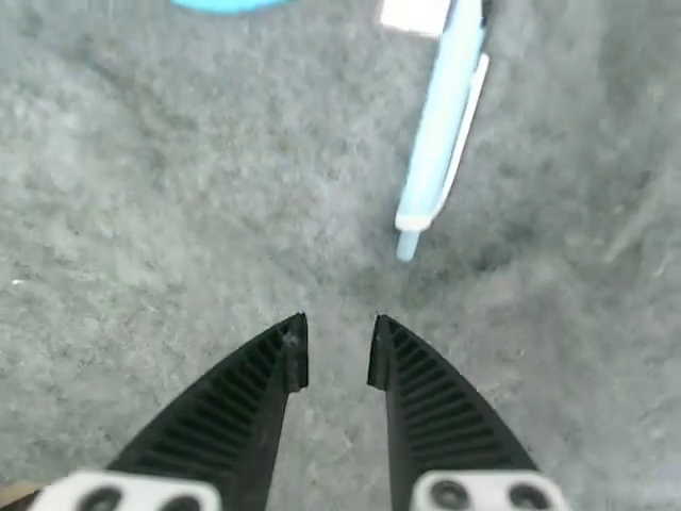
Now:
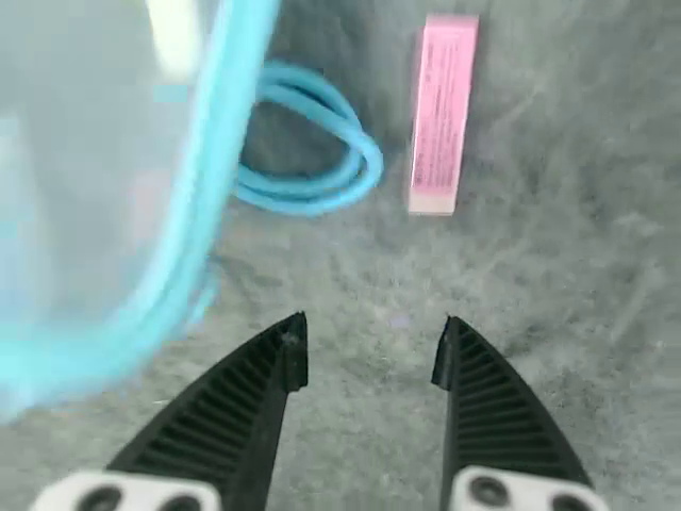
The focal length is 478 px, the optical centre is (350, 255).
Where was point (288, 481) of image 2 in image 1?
hidden
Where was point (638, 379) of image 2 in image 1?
[621, 315]
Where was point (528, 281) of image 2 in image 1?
[514, 168]
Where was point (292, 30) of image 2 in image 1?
out of view
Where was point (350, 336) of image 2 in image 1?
[280, 210]
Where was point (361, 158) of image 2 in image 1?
out of view
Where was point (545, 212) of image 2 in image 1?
[549, 76]
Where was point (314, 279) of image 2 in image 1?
[241, 121]
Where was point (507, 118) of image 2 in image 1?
out of view
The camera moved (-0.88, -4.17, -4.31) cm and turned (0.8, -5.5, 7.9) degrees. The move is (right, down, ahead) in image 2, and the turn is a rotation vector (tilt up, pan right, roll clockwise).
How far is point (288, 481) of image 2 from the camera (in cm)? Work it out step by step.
In image 1: hidden, so can't triangulate
Depth by eye ≈ 21.1 cm
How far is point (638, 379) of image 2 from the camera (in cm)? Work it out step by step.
In image 1: (621, 315)
Lens distortion: small
Without the rotation = (621, 315) rotated by (-0.8, 5.5, -7.9) degrees = (692, 282)
Shift in y = 282 − 379 = -97 px
Pixels from centre = 282 − 255 = 27 px
Depth = (focal length × move down − pixels from centre × move ahead) ÷ shift = (478 × (-4.17) − 27 × (-4.31)) ÷ (-97) = (-1993.26 − (-116.37)) ÷ (-97) = -1876.89 ÷ (-97) = 19.3 cm
